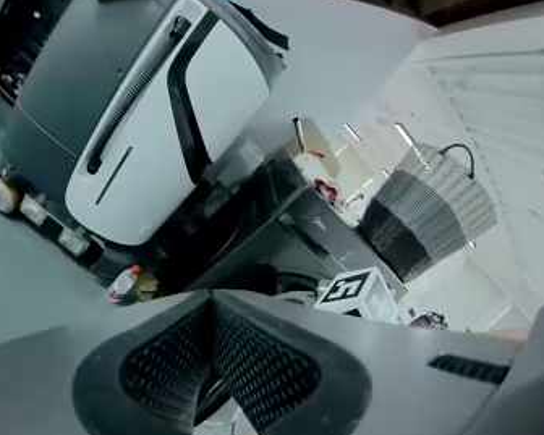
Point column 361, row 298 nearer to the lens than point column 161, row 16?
yes

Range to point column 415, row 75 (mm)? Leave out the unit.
2532

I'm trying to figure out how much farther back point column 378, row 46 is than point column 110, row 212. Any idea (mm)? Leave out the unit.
1011

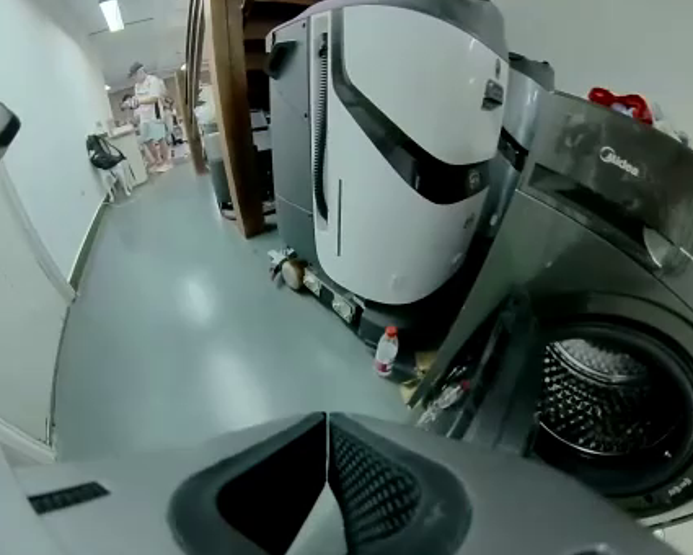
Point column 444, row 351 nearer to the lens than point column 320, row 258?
yes

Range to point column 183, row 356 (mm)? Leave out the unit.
831

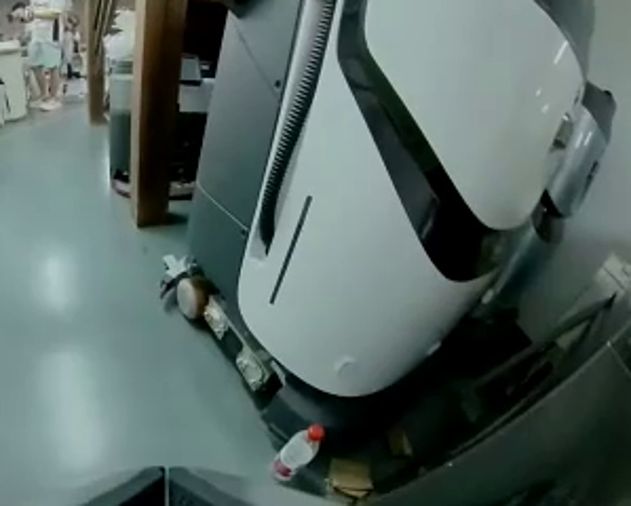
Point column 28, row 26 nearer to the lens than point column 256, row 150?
no

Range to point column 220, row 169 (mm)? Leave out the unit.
722

